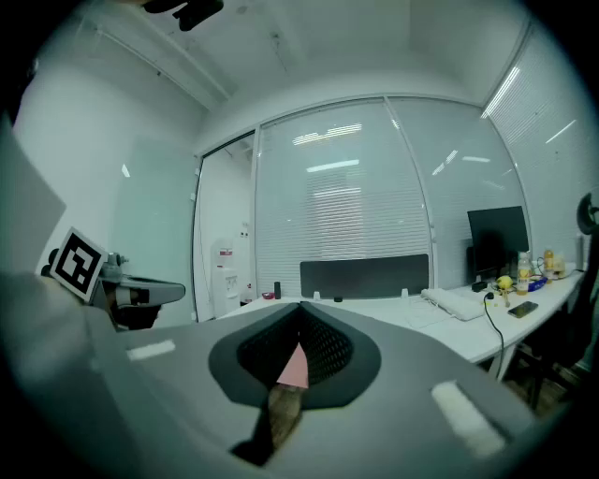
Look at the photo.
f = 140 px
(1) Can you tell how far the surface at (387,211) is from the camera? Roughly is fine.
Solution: 31 in.
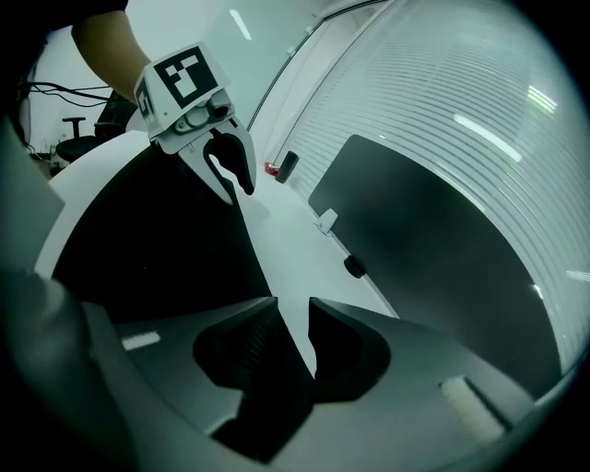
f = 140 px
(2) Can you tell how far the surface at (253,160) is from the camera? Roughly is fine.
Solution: 8 in.
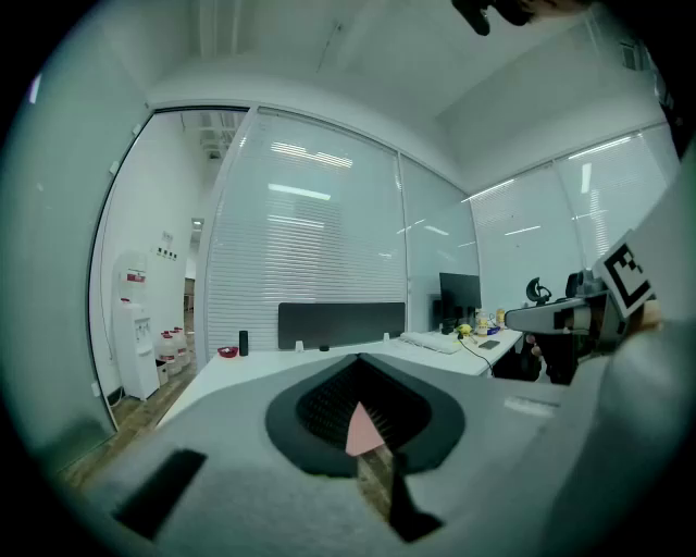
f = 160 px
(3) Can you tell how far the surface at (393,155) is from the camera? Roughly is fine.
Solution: 49 in.
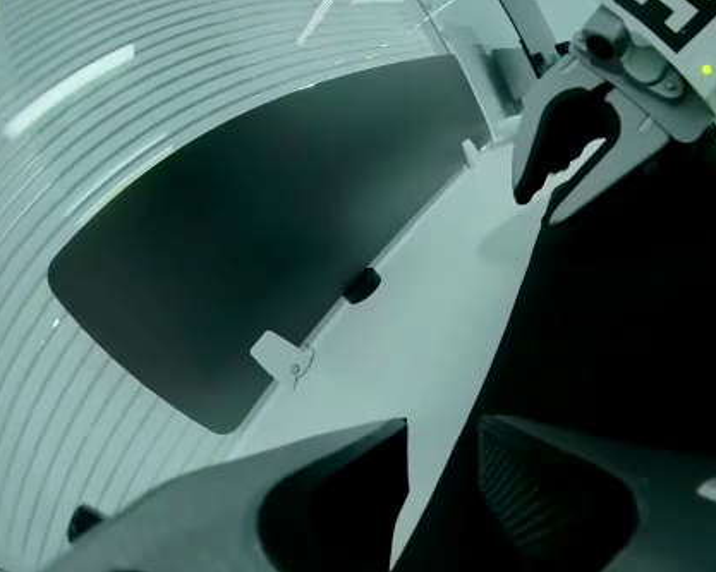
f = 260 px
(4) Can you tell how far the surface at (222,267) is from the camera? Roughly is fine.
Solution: 10 in.
